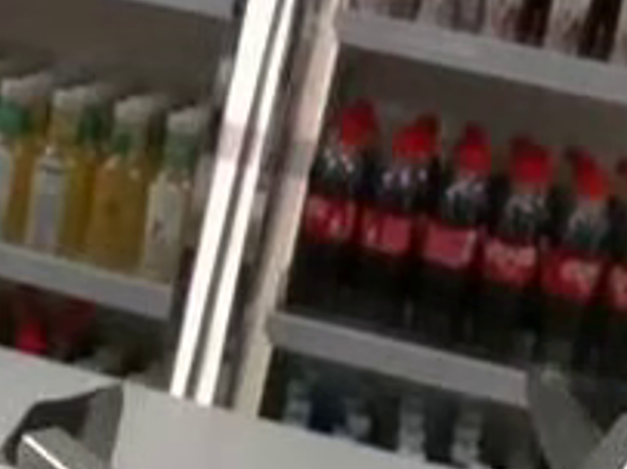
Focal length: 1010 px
[request] Find the real distance, not the image one, between the spot at (x=291, y=155) and the spot at (x=381, y=32).
A: 4.8 inches
B: 6.8 inches
[reply] B
[request] Depth reading at the spot at (x=84, y=168)?
A: 31.7 inches
B: 73.5 inches
C: 48.2 inches
D: 112.0 inches
[reply] C
[request] Distance from camera to the spot at (x=381, y=32): does it exceed 29 inches?
A: No
B: Yes
[reply] B
[request] camera to the spot at (x=291, y=155) distance pls
A: 45.4 inches
B: 30.1 inches
[reply] A
[request] What's the length of the vector from the spot at (x=542, y=226) to the spot at (x=276, y=226)?
A: 12.0 inches
B: 20.7 inches
C: 61.6 inches
D: 35.7 inches
[reply] A
[request] How far apart are the spot at (x=84, y=168) and the spot at (x=582, y=340) in real space, point to point?
A: 24.5 inches
B: 11.2 inches
C: 5.2 inches
[reply] A
